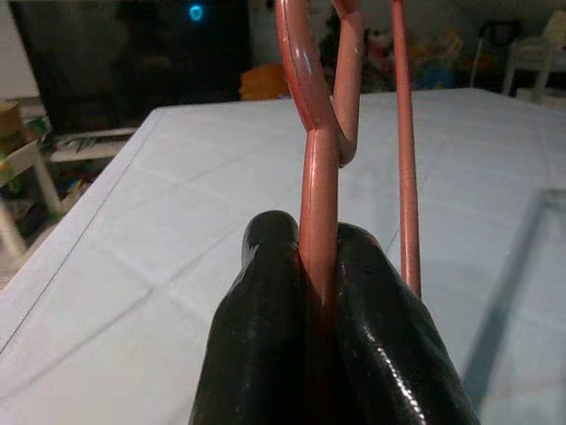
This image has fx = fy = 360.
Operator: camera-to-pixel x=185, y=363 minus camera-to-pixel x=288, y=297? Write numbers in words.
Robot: five inches
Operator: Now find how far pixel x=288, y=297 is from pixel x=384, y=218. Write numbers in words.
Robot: ten inches
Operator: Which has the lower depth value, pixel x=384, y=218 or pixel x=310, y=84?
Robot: pixel x=310, y=84
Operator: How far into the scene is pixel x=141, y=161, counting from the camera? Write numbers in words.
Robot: eighteen inches
